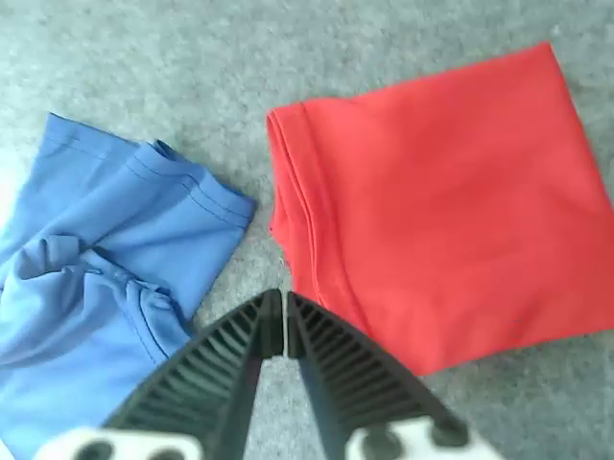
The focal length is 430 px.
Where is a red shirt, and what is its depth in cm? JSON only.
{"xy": [432, 201], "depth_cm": 23.0}
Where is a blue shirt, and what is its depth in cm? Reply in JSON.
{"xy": [106, 248], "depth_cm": 27.7}
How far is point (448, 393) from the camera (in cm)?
23.9
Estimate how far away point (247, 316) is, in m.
0.12
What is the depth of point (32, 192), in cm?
29.8
